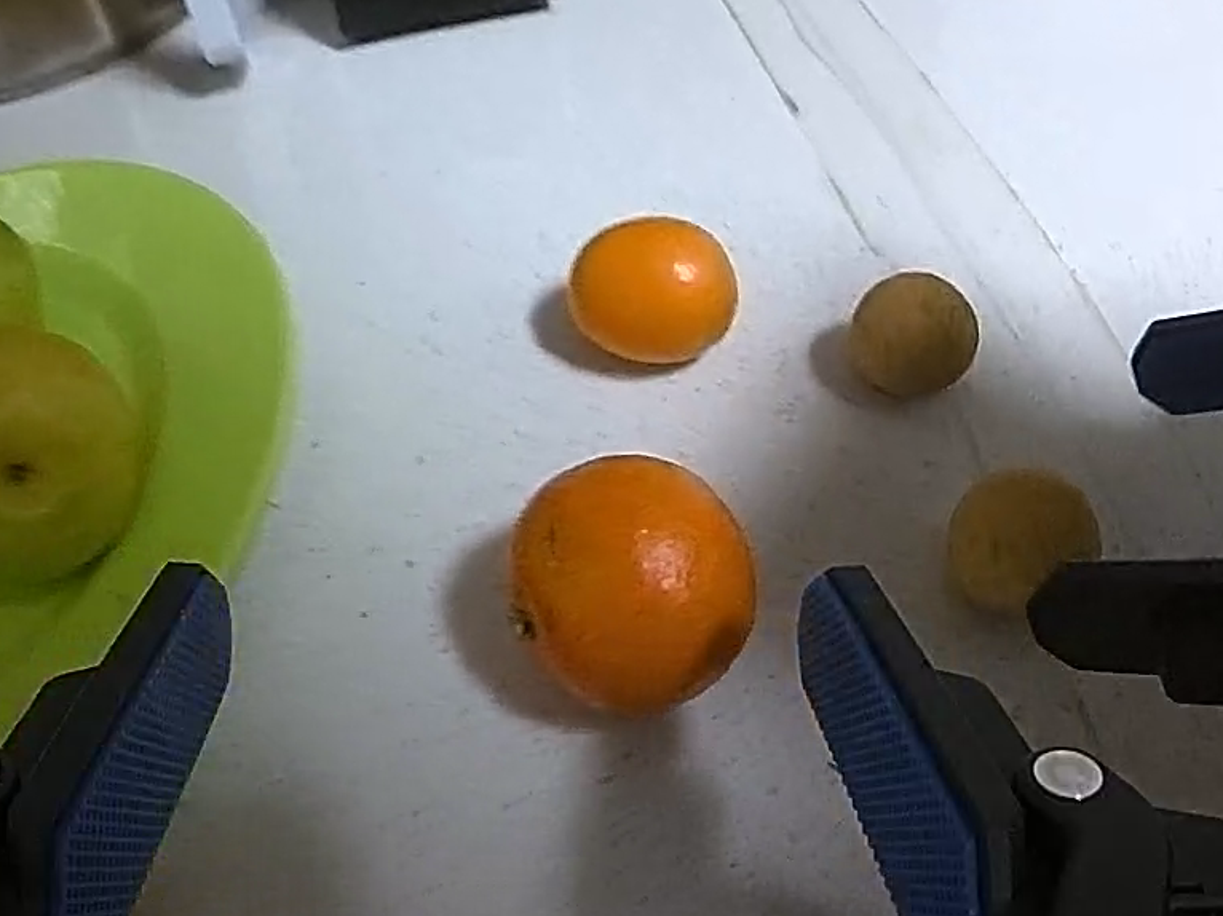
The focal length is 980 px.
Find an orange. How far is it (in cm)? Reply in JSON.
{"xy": [626, 562], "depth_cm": 13.6}
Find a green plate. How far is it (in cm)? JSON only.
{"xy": [147, 267], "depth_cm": 24.2}
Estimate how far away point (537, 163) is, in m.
0.28
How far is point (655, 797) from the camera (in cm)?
14.5
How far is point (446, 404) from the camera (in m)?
0.21
